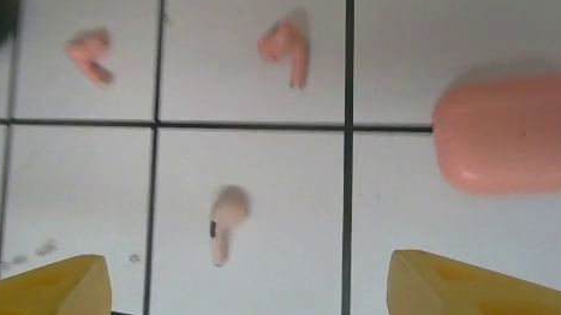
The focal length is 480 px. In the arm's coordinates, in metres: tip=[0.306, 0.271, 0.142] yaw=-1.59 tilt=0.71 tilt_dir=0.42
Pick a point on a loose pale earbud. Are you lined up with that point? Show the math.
Loose pale earbud: at (228, 221)
Spot straight below the gripper: (347, 222)
Offset right in the image ~ -0.057 m
Offset up in the image ~ 0.000 m
Image right, in the arm's axes = (cos(yaw), sin(yaw)) = (cos(-1.59), sin(-1.59)) = (-0.019, -1.000)
Image up, in the arm's axes = (-sin(yaw), cos(yaw)) = (1.000, -0.019)
Move = offset right * image right + offset up * image up = -0.057 * (-0.019, -1.000) + 0.000 * (1.000, -0.019) = (0.001, 0.057) m
Target = tip + move = (0.306, 0.271) + (0.001, 0.057) = (0.307, 0.328) m
Distance to move = sqrt(0.001**2 + 0.057**2) = 0.057 m
Lined up (within 0.02 m)? 0.057 >= 0.02, so no
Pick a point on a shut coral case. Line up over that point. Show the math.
Shut coral case: at (524, 134)
Spot straight below the gripper: (347, 222)
Offset right in the image ~ 0.070 m
Offset up in the image ~ 0.033 m
Image right, in the arm's axes = (cos(yaw), sin(yaw)) = (cos(-1.59), sin(-1.59)) = (-0.019, -1.000)
Image up, in the arm's axes = (-sin(yaw), cos(yaw)) = (1.000, -0.019)
Move = offset right * image right + offset up * image up = 0.070 * (-0.019, -1.000) + 0.033 * (1.000, -0.019) = (0.032, -0.071) m
Target = tip + move = (0.306, 0.271) + (0.032, -0.071) = (0.338, 0.200) m
Distance to move = sqrt(0.032**2 + (-0.071)**2) = 0.078 m
Lined up before moving (within 0.02 m)? 0.078 >= 0.02, so no
